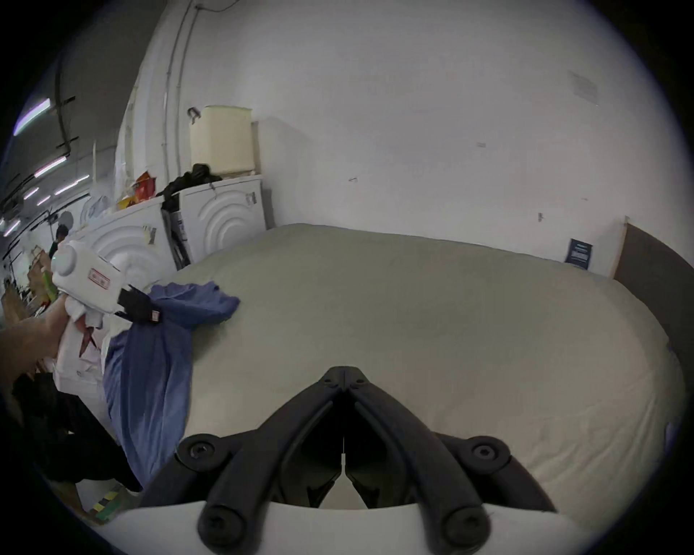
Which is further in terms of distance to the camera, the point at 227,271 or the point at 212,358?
the point at 227,271

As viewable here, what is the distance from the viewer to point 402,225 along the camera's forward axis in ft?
3.291

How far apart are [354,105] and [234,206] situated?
85.2 centimetres

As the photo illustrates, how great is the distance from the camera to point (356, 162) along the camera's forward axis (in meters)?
0.966

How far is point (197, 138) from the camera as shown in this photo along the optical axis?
811 millimetres

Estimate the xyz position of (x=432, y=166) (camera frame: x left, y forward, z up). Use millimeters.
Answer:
(-394, 812, 515)

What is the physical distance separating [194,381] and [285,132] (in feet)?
4.443

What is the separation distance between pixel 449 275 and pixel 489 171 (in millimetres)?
599

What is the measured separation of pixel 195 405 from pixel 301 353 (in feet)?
0.667

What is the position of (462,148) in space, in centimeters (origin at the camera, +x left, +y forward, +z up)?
(-51.6, 70.9, 58.0)

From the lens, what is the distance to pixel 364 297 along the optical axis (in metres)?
0.469

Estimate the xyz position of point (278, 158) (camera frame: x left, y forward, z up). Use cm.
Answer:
(44.8, 115.2, 78.4)

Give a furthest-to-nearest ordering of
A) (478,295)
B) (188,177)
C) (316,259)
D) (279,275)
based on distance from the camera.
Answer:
(188,177) → (316,259) → (279,275) → (478,295)

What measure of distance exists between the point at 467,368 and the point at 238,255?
861mm

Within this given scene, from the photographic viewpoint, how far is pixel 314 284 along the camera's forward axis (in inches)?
21.10

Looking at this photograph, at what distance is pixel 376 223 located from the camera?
3.489 feet

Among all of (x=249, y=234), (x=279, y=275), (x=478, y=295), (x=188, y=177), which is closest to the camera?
(x=478, y=295)

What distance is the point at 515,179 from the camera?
2.123 feet

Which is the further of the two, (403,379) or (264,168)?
(264,168)

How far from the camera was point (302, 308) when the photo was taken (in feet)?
1.449

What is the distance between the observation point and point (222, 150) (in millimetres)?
909

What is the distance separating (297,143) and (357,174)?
0.450 meters

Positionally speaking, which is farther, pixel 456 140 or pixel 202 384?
pixel 456 140
